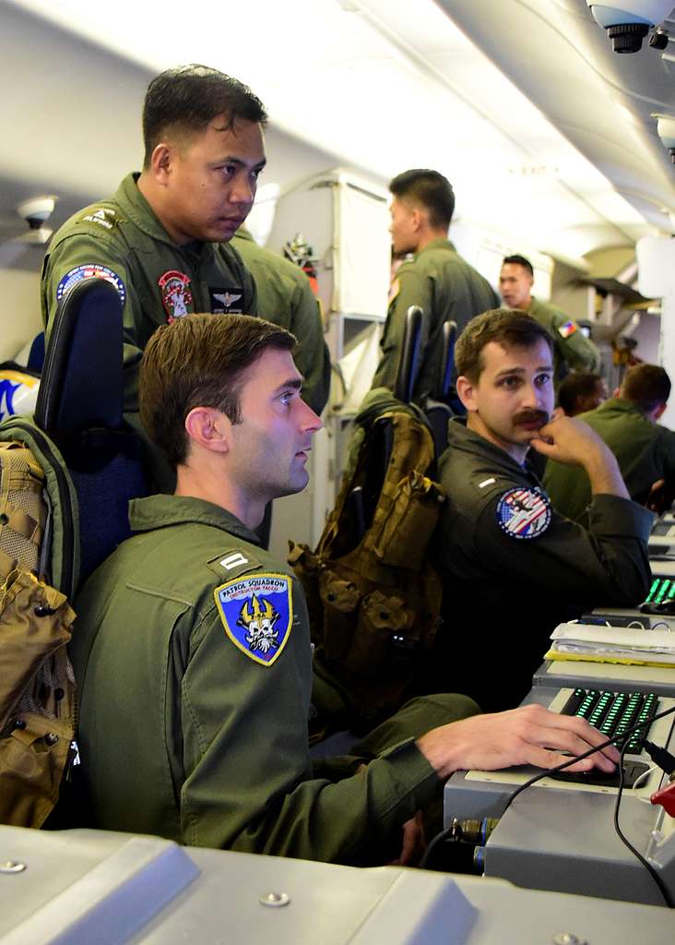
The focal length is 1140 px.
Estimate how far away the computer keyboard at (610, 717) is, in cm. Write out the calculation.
Edge pixels: (571, 694), (647, 738)
Physical size ≈ 12.0 cm
Apparent size = sqrt((647 - 571)^2 + (738 - 694)^2) = 88 px
Depth = focal length * physical size / apparent size = 1140 * 12.0 / 88 = 155.5 cm
